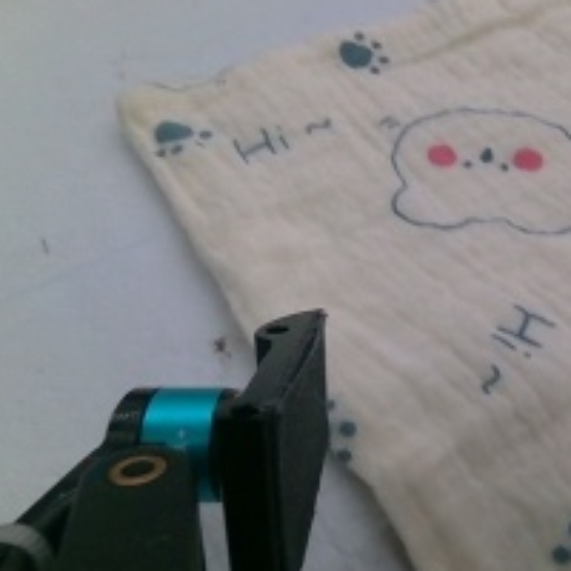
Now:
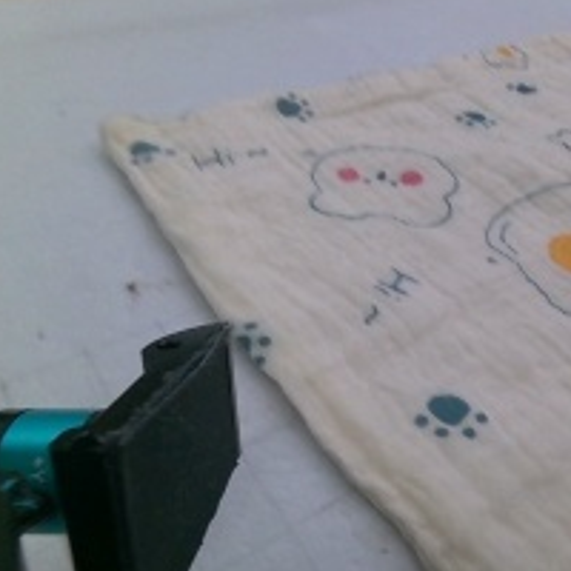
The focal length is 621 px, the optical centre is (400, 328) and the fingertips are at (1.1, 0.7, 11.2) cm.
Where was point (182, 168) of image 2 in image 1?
[222, 159]
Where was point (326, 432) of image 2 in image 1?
out of view
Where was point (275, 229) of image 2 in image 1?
[347, 250]
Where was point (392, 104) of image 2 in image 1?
[491, 35]
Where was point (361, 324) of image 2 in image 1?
[477, 393]
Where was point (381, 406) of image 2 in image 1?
[507, 530]
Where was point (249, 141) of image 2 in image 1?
[307, 110]
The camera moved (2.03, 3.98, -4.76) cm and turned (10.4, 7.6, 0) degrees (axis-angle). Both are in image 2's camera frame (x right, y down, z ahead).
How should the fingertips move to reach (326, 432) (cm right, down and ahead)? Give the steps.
In image 1: out of view, so can't triangulate
Depth by eye: about 15.2 cm
Right of the camera = (x - centre x) * depth / focal length = (326 - 400) * 15.2 / 621 = -1.8 cm
Down from the camera = (y - centre y) * depth / focal length = (432 - 328) * 15.2 / 621 = 2.5 cm
Offset = (right, down, depth) - fingertips = (-1.8, 2.5, 15.2) - (1.1, 0.7, 11.2) = (-2.9, 1.8, 4.0) cm
Between the fingers? no
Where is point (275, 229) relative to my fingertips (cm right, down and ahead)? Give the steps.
In image 1: (347, 250)
Lens distortion: small
Corrected for the turn = (347, 250) rotated by (-10.4, -7.6, 0) degrees = (263, 363)
Parallax in y = 363 - 229 = 134 px
Pixels from centre = 363 - 328 = 35 px
Depth = (focal length * move down - pixels from centre * move ahead) / parallax = (621 * 3.98 - 35 * (-4.76)) / 134 = (2471.58 - (-166.6)) / 134 = 2638.18 / 134 = 19.7 cm
Right of the camera = (x - centre x) * depth / focal length = (275 - 400) * 19.7 / 621 = -4.0 cm
Down from the camera = (y - centre y) * depth / focal length = (229 - 328) * 19.7 / 621 = -3.1 cm
Offset = (right, down, depth) - fingertips = (-4.0, -3.1, 19.7) - (1.1, 0.7, 11.2) = (-5.1, -3.8, 8.5) cm
Between the fingers? no
